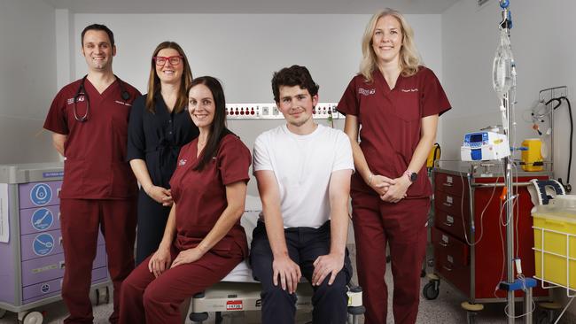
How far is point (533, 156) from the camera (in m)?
2.354
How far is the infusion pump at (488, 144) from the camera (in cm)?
181.7
